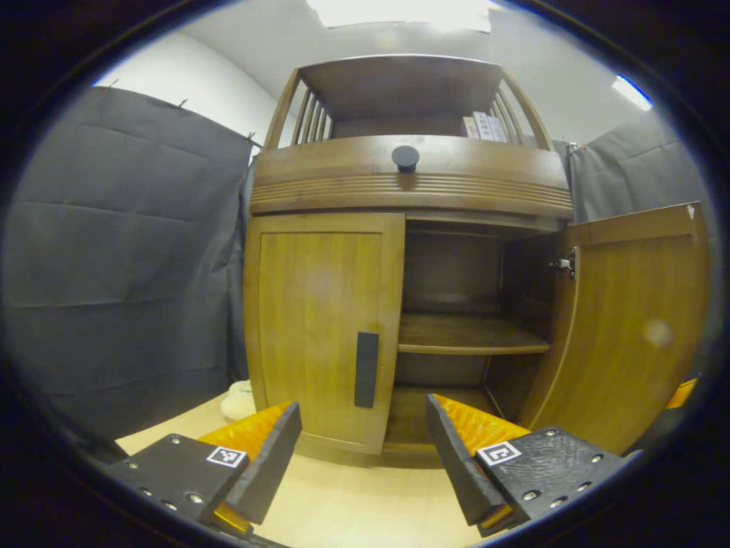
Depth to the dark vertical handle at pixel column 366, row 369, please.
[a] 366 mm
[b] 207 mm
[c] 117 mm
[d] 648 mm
a
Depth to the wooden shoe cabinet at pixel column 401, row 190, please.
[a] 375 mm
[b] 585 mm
a
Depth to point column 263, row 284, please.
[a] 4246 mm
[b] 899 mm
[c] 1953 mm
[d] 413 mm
d
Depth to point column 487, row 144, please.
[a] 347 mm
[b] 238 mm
a
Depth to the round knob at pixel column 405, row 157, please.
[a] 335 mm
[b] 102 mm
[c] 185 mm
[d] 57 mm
a
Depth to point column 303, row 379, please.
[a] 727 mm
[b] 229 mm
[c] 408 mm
c
